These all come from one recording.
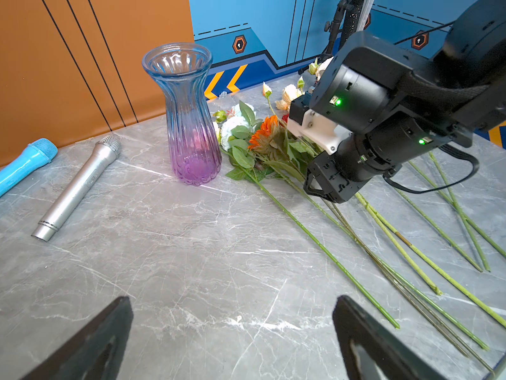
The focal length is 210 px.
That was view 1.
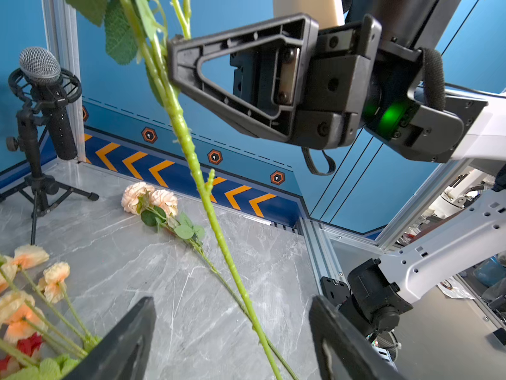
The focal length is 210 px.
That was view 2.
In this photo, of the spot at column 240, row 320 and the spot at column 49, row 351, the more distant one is the spot at column 240, row 320.
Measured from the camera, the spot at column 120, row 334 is 0.07 metres away.
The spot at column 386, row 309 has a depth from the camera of 0.36 metres.
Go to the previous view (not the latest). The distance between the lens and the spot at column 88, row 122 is 0.51 metres.
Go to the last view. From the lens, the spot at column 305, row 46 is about 0.13 metres away.
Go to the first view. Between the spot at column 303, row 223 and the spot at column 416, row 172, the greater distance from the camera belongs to the spot at column 416, row 172.
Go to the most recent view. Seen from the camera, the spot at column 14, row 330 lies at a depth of 0.25 metres.
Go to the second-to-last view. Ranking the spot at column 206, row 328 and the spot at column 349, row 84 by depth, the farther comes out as the spot at column 206, row 328.
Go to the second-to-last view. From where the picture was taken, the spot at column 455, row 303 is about 0.34 metres away.
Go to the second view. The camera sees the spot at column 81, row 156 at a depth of 0.61 metres.
